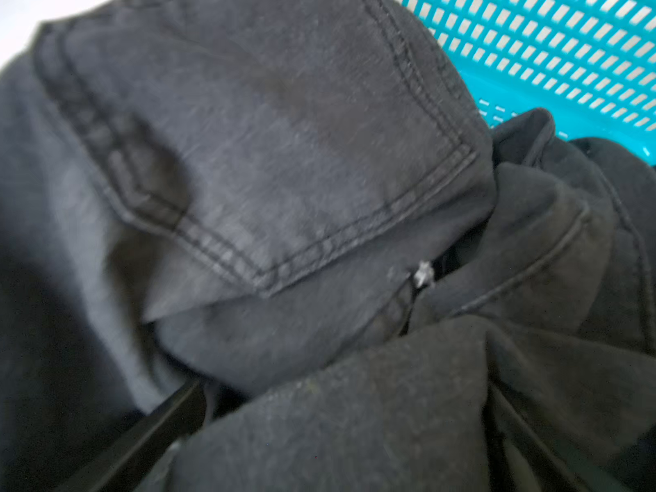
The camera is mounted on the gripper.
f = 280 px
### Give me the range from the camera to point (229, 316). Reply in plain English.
The camera sees point (229, 316) at a depth of 3.9 inches.

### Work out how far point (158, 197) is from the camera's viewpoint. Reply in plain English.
The photo places point (158, 197) at a depth of 3.4 inches.

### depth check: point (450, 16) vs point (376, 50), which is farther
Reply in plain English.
Comparing point (450, 16) with point (376, 50), the object at greater depth is point (450, 16).

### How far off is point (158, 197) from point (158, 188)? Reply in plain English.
The Euclidean distance from point (158, 188) to point (158, 197) measures 0.1 inches.

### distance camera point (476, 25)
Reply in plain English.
Point (476, 25) lies at roughly 7.6 inches from the camera.

